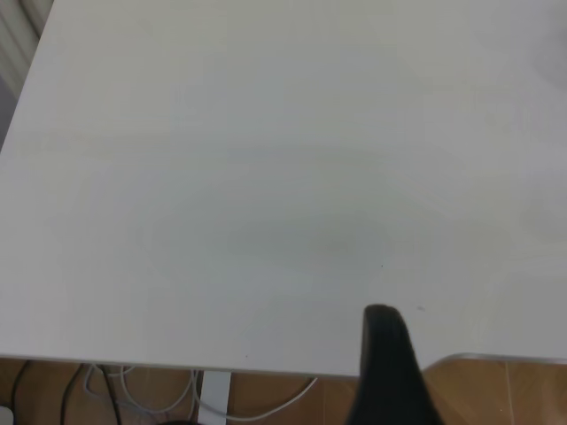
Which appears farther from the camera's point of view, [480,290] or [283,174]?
[283,174]

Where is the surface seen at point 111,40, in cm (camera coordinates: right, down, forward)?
(-18.2, -18.3, 56.0)

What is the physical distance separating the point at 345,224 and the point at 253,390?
2.662 ft

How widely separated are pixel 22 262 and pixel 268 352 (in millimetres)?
221

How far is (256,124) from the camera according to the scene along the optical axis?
1.686ft

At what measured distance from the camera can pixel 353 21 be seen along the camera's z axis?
0.566 m

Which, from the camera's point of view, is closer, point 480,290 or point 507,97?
point 480,290

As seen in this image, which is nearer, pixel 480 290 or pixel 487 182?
pixel 480 290

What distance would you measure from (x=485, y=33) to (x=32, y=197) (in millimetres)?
464

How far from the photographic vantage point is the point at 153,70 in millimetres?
543

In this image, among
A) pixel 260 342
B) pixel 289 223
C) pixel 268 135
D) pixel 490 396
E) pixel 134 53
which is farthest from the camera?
pixel 490 396

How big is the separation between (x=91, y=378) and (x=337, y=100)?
3.353ft

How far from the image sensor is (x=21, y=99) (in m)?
0.531

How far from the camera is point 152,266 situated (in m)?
0.455

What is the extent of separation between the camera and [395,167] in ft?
1.614

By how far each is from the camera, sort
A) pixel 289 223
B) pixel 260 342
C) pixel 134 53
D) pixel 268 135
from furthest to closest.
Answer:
pixel 134 53
pixel 268 135
pixel 289 223
pixel 260 342

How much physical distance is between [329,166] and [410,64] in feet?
0.471

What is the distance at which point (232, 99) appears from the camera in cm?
52.6

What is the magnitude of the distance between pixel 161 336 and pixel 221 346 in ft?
0.157

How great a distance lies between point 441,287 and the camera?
444 millimetres

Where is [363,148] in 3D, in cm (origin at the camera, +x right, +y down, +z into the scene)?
(6.8, -6.5, 50.1)

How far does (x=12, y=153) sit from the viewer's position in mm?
504

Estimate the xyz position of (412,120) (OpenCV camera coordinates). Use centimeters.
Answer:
(11.6, -9.3, 51.3)
